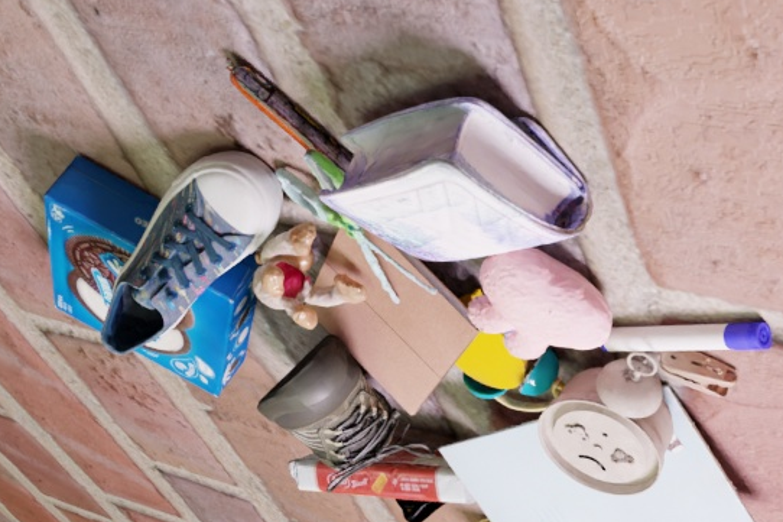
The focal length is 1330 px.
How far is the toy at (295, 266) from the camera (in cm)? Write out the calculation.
Edge pixels: (294, 224), (355, 304)
Physical span ≈ 8.4 cm
Apparent span = √((355 − 294)² + (304 − 224)²) = 101 px
Depth = focal length × physical span / apparent span = 1330 × 8.4 / 101 = 110.6 cm
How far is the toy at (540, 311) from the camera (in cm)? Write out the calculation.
Edge pixels: (468, 312), (610, 312)
Physical span ≈ 10.6 cm
Apparent span = 610 − 468 = 142 px
Depth = focal length × physical span / apparent span = 1330 × 10.6 / 142 = 99.3 cm
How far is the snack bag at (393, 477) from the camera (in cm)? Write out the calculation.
Edge pixels: (288, 470), (461, 481)
Physical span ≈ 17.5 cm
Apparent span = √((461 − 288)² + (481 − 470)²) = 173 px
Depth = focal length × physical span / apparent span = 1330 × 17.5 / 173 = 134.5 cm
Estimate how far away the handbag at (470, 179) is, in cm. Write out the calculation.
Edge pixels: (329, 205), (567, 157)
Physical span ≈ 16.7 cm
Apparent span = √((567 − 329)² + (205 − 157)²) = 243 px
Depth = focal length × physical span / apparent span = 1330 × 16.7 / 243 = 91.4 cm
